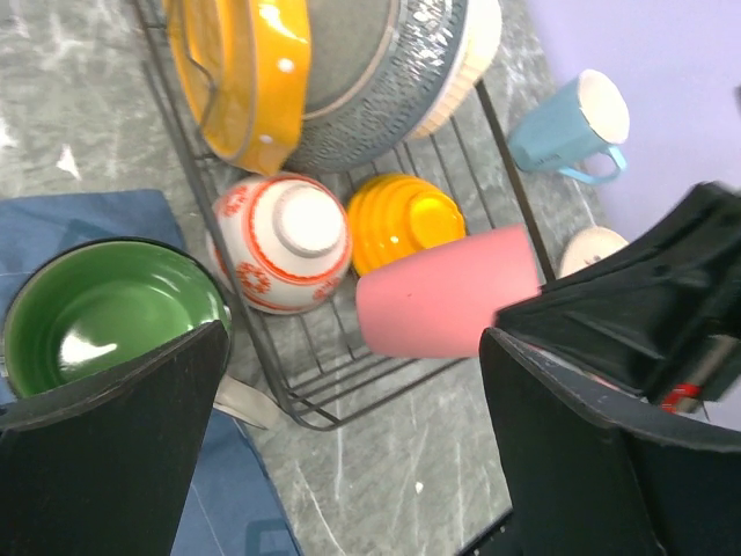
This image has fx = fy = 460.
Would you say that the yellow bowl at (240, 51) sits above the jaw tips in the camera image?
yes
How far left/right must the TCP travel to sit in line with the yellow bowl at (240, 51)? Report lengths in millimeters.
left: 67 mm
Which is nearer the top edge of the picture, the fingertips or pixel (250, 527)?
the fingertips
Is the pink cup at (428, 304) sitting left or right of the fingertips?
right
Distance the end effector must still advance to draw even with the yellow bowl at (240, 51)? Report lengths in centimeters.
17.1 cm
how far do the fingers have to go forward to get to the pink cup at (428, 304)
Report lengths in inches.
2.9 in
